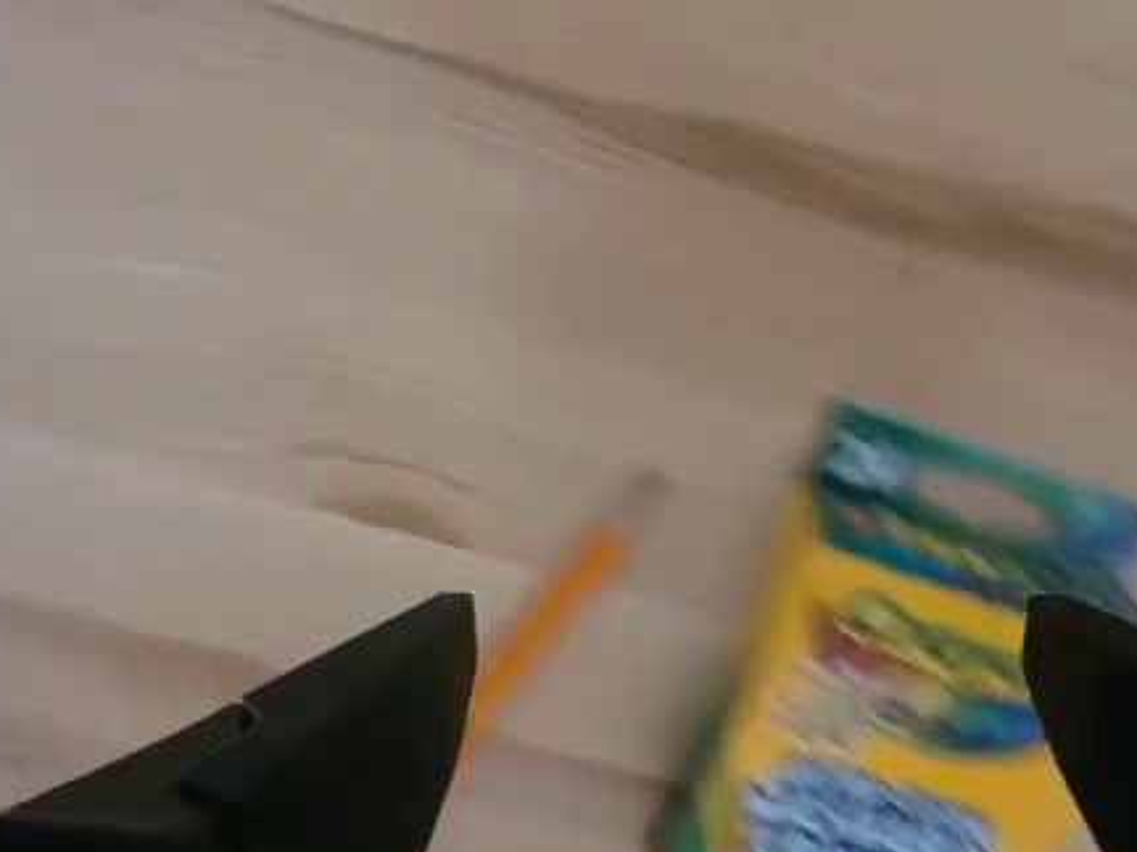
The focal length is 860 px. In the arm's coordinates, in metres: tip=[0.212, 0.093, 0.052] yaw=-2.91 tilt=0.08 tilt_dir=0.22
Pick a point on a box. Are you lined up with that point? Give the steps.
Box: at (900, 713)
Where the gripper would land: (756, 468)
Offset right in the image ≈ 0.027 m
Offset up in the image ≈ -0.037 m
Image right, in the arm's axes = (cos(yaw), sin(yaw)) = (cos(-2.91), sin(-2.91)) = (-0.973, -0.230)
Image up, in the arm's axes = (-sin(yaw), cos(yaw)) = (0.230, -0.973)
Move = offset right * image right + offset up * image up = 0.027 * (-0.973, -0.230) + (-0.037) * (0.230, -0.973) = (-0.035, 0.030) m
Goal = tip + move = (0.212, 0.093) + (-0.035, 0.030) = (0.177, 0.123) m
Length of the move = sqrt((-0.035)^2 + 0.030^2) = 0.046 m
Lined up (within 0.02 m)? 0.046 >= 0.02, so no
